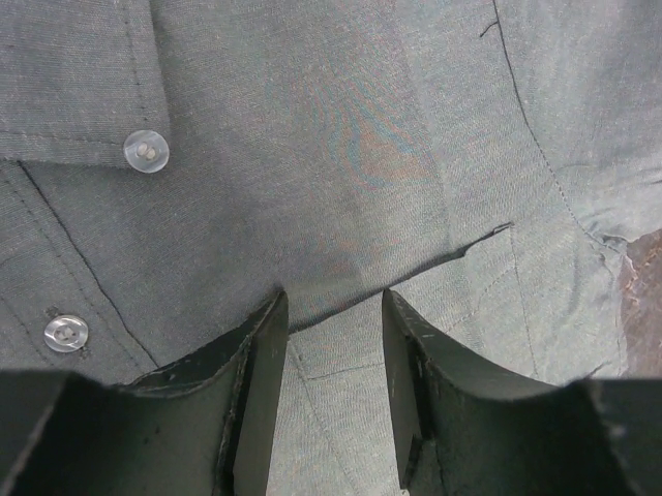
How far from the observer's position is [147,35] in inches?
4.72

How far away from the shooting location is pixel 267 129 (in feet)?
0.457

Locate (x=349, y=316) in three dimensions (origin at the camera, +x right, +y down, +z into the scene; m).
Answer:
(0.005, 0.027, 0.165)

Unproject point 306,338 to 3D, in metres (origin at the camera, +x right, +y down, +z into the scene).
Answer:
(-0.012, 0.035, 0.159)

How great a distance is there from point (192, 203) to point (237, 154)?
2.2cm

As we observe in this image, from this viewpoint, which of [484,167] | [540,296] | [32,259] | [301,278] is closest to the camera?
[32,259]

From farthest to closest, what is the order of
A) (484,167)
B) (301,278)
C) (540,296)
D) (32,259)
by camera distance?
(540,296) > (484,167) > (301,278) > (32,259)

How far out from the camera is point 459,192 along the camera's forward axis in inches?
6.82

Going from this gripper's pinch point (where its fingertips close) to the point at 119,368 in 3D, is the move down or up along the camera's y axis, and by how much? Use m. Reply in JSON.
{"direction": "down", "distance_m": 0.021}

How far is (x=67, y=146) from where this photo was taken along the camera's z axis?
0.117m

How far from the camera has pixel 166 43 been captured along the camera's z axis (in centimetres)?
12.2

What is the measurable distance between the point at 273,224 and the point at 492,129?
103 mm

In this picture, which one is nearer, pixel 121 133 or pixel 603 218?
pixel 121 133

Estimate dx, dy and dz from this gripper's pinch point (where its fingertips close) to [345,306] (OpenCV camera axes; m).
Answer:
(0.005, 0.004, 0.014)

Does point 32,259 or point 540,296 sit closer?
point 32,259

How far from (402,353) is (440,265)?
0.290 ft

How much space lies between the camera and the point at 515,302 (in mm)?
203

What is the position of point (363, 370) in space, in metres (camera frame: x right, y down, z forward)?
(0.011, 0.052, 0.173)

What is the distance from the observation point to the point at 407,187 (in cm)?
16.3

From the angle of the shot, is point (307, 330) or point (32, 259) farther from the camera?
point (307, 330)

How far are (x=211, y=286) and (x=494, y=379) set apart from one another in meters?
0.099

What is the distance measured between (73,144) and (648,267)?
28.6cm

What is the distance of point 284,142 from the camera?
0.142 metres

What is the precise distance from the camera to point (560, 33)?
0.582ft

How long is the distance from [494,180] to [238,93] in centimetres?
11.3

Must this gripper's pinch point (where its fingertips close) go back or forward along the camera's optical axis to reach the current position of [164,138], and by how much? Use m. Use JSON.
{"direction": "back", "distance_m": 0.022}

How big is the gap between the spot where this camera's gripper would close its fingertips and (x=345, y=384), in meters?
0.045
